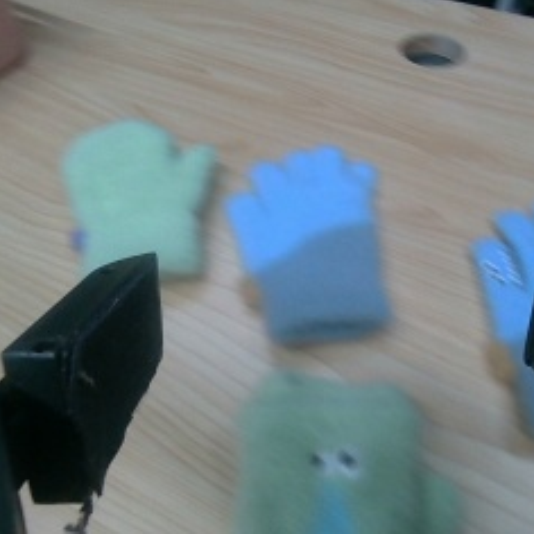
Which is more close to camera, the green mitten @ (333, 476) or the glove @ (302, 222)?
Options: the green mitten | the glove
the green mitten
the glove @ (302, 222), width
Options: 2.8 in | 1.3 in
2.8 in
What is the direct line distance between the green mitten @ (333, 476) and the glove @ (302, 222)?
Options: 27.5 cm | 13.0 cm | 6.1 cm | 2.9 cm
13.0 cm
